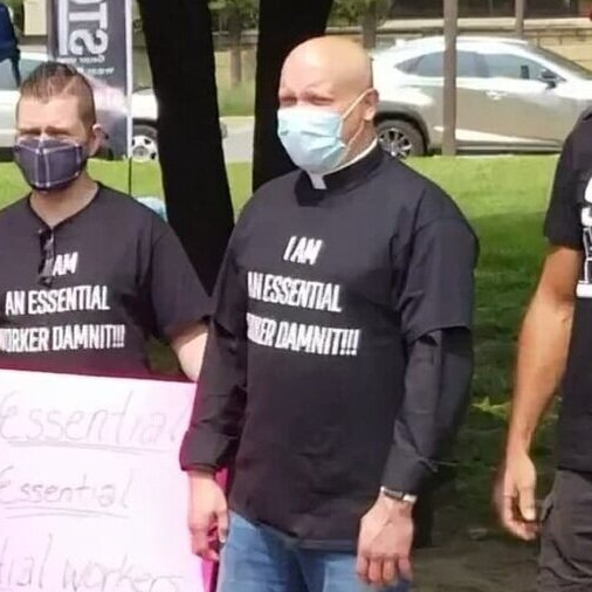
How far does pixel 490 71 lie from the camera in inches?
1651

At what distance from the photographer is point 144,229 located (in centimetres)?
686

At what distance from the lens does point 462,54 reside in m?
42.5

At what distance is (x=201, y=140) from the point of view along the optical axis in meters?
13.4

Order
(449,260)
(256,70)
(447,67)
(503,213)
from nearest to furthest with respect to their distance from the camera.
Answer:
(449,260) → (256,70) → (503,213) → (447,67)

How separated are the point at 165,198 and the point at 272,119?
875mm

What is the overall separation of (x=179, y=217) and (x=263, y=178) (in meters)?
0.64

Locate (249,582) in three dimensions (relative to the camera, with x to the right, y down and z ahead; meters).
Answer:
(-0.09, 0.58, 6.34)

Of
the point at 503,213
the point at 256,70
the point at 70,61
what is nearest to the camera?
the point at 256,70

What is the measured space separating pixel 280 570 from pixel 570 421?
0.70m

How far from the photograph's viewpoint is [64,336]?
6.84 metres

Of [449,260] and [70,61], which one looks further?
[70,61]

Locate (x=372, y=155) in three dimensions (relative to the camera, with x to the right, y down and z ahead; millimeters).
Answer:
(154, -283, 6219)

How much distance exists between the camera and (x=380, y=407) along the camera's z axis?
6.06 metres

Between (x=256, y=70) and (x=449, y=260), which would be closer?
(x=449, y=260)

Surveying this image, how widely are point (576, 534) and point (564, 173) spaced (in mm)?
759

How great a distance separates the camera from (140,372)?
6.94m

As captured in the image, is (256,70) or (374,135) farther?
(256,70)

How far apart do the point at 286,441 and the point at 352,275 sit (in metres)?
0.39

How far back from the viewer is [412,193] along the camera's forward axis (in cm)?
610

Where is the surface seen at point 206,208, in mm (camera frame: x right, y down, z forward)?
(-385, -375, 13338)

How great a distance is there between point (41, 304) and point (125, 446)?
15.8 inches

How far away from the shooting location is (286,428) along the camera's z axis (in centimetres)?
617
